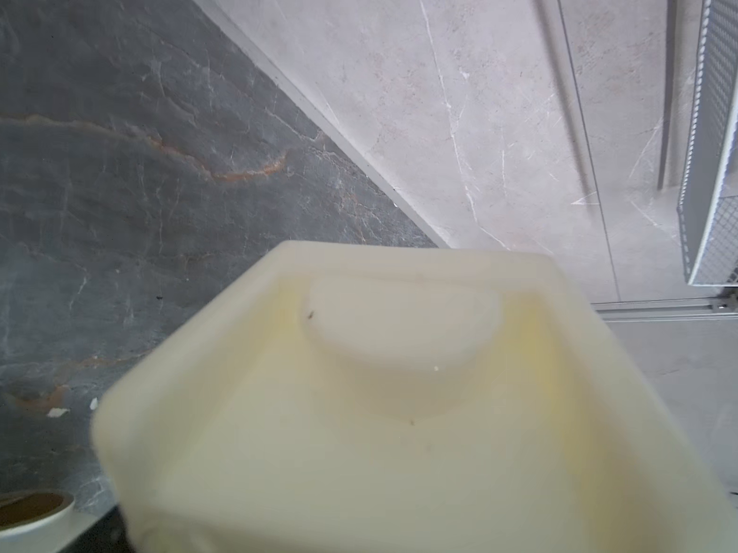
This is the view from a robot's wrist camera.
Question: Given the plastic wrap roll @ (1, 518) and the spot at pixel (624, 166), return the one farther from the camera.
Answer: spot at pixel (624, 166)

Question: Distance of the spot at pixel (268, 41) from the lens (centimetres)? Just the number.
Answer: 28.5

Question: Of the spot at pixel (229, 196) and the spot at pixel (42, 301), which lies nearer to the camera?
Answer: spot at pixel (42, 301)

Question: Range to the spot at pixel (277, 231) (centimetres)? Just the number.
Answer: 27.5

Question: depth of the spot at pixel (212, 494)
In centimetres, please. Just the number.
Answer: 8.7

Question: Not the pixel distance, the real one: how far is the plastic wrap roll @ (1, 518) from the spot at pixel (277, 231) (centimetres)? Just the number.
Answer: 20.4

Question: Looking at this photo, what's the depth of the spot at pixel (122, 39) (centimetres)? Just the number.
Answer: 19.5

